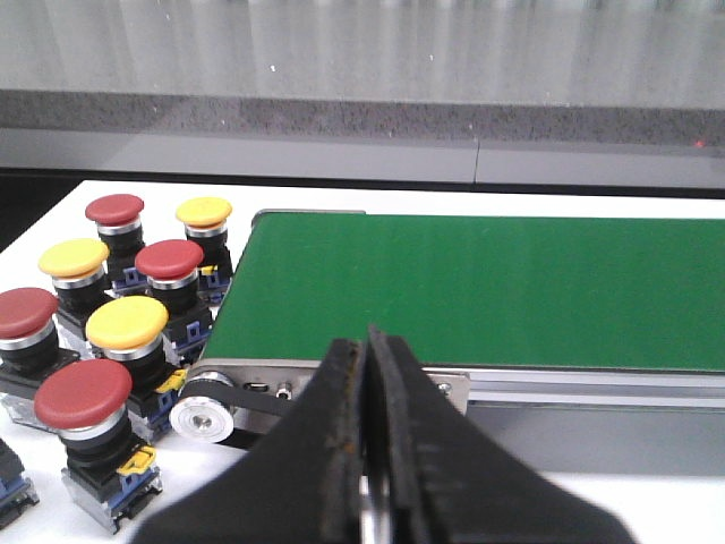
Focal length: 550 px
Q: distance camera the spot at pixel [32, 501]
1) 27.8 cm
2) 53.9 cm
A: 1
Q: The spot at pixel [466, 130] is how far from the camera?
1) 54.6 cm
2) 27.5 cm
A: 1
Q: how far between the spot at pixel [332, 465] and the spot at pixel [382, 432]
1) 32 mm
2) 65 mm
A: 1
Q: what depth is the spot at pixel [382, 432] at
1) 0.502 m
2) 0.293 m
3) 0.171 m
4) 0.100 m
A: 4
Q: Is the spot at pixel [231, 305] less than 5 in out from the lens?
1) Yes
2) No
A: 2
